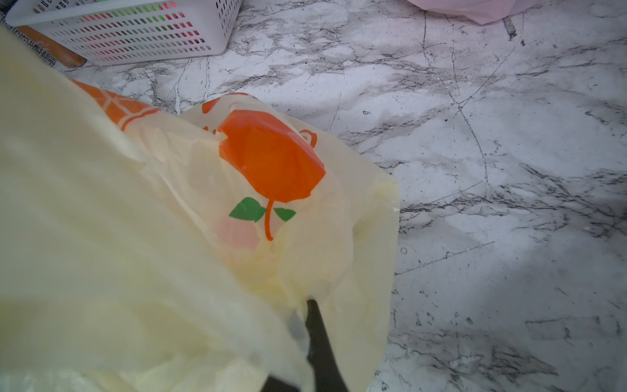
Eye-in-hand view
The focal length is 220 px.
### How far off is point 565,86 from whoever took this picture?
The image puts point 565,86 at a depth of 23.8 cm.

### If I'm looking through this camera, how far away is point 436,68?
Along the camera's viewing axis, point 436,68 is 27.9 cm out.

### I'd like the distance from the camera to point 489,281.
The range from the camera to point 489,281 is 18.4 cm.

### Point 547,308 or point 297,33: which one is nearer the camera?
Of point 547,308 and point 297,33, the lower depth value goes to point 547,308.

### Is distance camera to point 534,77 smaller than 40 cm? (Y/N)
Y

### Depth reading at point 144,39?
The camera depth at point 144,39 is 34.6 cm.

